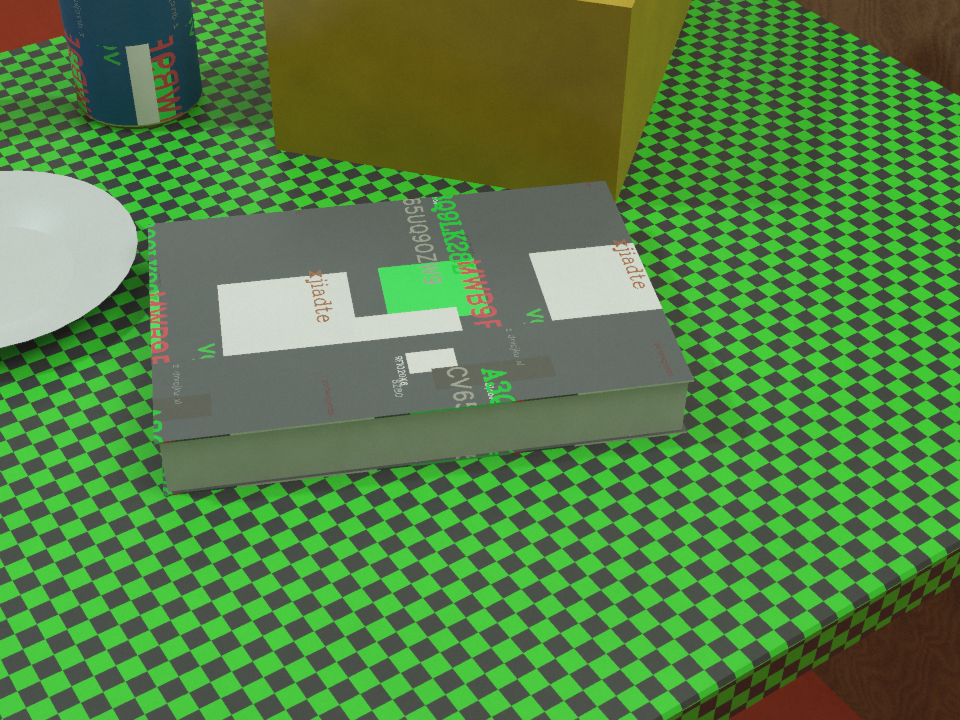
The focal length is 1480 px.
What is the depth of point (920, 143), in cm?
87.2
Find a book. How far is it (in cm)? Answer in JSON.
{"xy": [403, 336], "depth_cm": 68.0}
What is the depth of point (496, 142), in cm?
81.3
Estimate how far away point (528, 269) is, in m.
0.720
